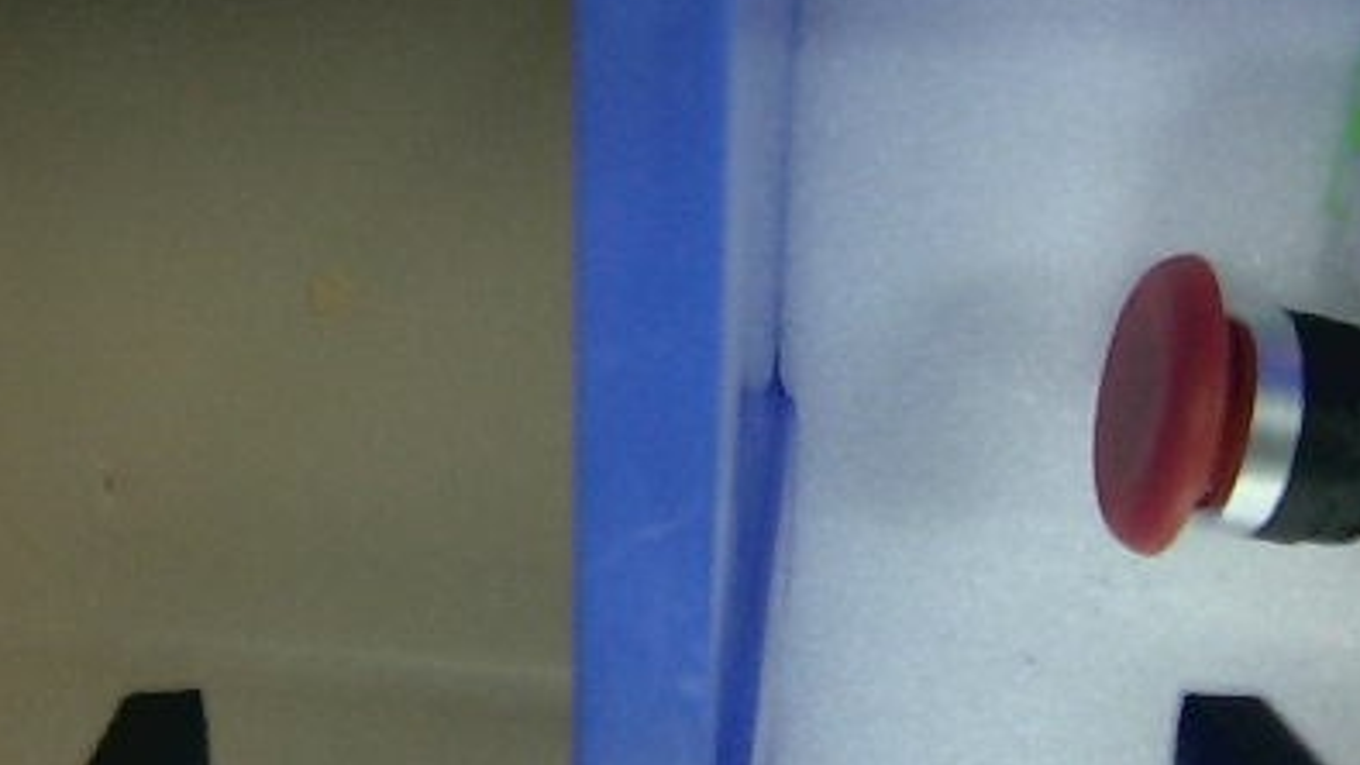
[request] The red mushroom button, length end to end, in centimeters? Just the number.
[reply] 3.7
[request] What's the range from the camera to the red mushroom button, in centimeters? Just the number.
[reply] 19.2
